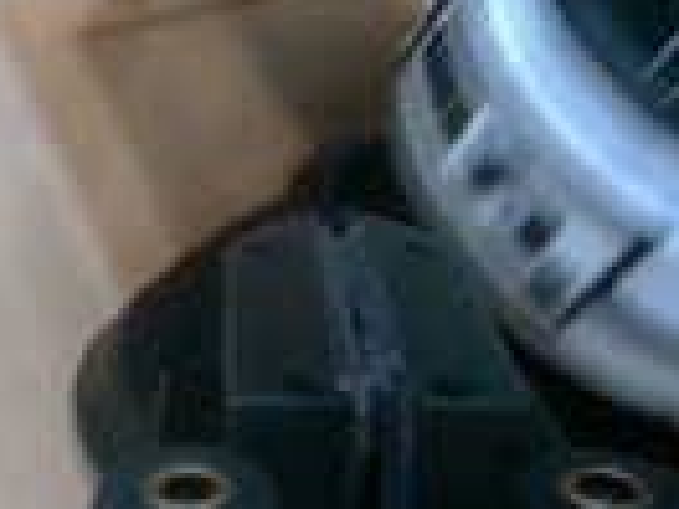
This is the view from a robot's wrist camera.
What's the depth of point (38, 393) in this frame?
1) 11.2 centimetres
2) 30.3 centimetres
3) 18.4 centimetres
2)
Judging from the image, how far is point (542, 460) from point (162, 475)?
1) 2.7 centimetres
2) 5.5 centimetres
1)
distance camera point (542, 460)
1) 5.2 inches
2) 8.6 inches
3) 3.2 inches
3)
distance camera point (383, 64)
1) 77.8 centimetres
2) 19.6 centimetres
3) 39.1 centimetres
3)
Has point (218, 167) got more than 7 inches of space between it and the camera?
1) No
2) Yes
2)
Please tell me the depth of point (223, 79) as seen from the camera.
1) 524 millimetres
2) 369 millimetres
2)
